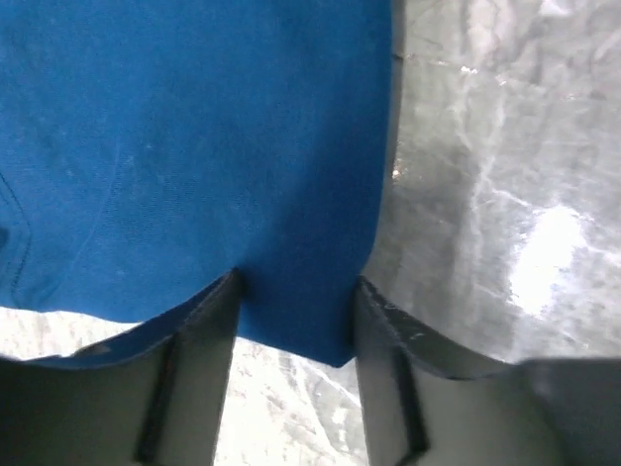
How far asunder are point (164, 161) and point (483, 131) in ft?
0.398

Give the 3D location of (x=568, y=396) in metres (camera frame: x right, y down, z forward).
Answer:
(0.021, 0.013, 0.031)

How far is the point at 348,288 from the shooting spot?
5.73 inches

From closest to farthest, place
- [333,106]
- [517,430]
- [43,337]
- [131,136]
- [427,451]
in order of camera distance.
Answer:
[517,430] → [427,451] → [333,106] → [131,136] → [43,337]

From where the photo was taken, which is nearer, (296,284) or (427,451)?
(427,451)

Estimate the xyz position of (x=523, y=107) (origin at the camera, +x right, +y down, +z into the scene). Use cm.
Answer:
(6.7, -4.0, 12.2)

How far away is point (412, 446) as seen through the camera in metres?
0.064

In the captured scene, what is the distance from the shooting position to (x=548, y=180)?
0.124 metres

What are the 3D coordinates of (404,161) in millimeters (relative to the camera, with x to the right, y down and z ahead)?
(33, -25, 138)

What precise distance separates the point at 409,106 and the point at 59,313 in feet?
0.706

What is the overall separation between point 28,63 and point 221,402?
0.166 metres

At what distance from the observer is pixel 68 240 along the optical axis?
0.605 ft

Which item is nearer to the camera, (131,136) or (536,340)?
(536,340)

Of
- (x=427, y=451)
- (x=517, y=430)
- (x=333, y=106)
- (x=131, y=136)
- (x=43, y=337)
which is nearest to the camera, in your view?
(x=517, y=430)

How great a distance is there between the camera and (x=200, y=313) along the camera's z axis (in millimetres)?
100

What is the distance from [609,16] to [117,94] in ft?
0.565

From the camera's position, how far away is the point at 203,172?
0.510 feet

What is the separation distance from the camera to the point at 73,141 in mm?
172

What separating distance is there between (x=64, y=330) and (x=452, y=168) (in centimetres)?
22.3

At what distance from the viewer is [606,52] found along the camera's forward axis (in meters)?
0.112

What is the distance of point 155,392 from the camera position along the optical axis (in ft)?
0.230

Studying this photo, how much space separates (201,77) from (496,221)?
0.119 m

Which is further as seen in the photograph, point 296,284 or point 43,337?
point 43,337
